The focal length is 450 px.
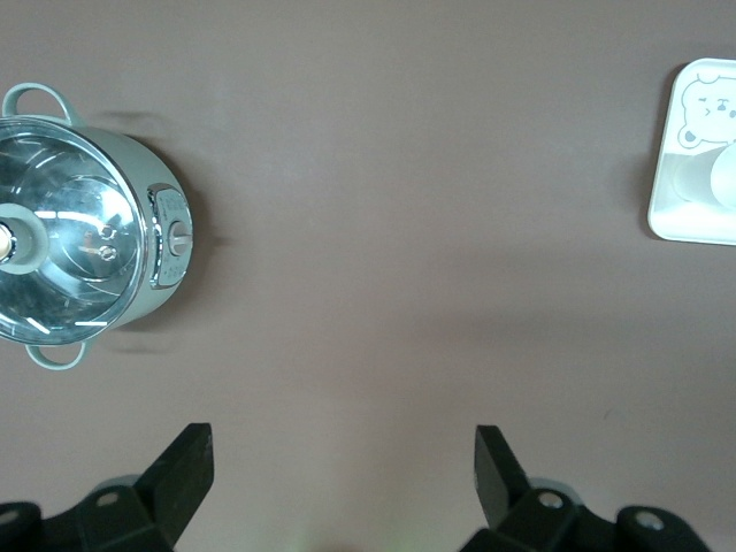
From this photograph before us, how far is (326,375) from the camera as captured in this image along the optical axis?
0.633m

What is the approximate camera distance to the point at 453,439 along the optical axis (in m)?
0.646

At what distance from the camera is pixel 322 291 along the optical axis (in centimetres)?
61.0

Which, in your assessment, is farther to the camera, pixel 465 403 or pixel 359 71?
pixel 465 403

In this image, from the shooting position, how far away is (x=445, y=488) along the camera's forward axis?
2.168 ft

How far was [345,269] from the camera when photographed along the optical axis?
23.78 inches

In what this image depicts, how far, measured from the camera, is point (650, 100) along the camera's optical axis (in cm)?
55.6

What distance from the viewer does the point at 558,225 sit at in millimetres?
587

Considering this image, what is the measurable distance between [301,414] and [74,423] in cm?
34.1

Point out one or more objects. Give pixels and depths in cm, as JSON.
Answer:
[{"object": "tray", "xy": [676, 214], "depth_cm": 57.1}]

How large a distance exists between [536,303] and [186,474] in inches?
21.75

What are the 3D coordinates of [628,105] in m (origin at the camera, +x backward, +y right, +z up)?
(-0.558, 0.324, 0.222)

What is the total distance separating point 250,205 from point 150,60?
0.714 feet

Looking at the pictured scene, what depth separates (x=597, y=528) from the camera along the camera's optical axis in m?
0.103

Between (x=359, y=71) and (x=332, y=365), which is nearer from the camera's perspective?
(x=359, y=71)

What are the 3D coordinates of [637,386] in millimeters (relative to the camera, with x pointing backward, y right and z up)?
(-626, 377, -150)

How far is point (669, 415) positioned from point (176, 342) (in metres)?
0.711
